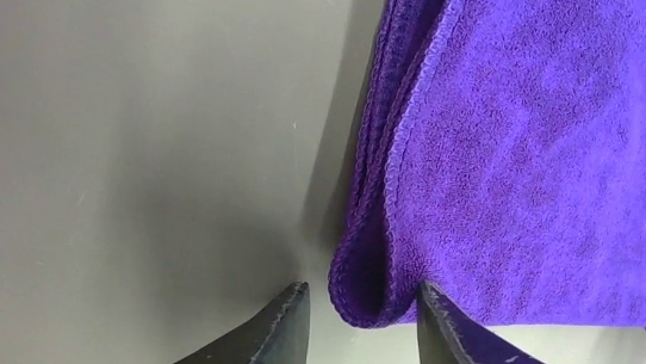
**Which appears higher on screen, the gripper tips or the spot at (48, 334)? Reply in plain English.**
In the photo, the gripper tips appear higher than the spot at (48, 334).

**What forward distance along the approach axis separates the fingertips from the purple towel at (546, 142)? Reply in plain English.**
About 2.6 inches along the axis.

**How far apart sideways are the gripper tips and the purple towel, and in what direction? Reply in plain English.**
2.9 inches right, more or less.

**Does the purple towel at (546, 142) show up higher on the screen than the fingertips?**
Yes.

